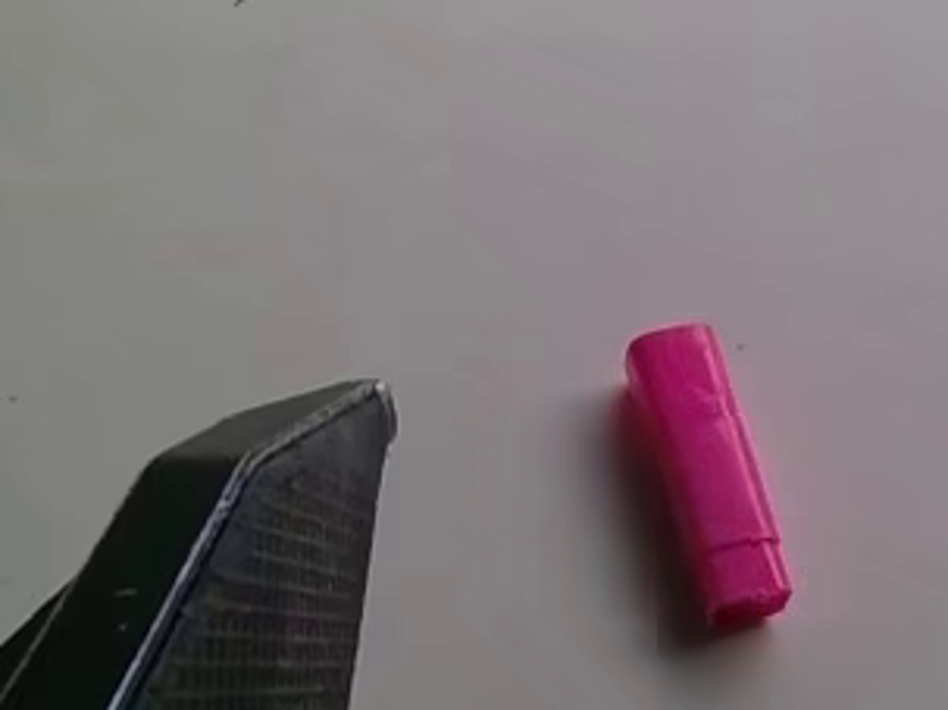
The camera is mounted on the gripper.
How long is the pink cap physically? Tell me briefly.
The longest visible dimension of the pink cap is 0.036 metres.
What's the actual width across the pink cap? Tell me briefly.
From the image, the width of the pink cap is estimated at 0.010 metres.
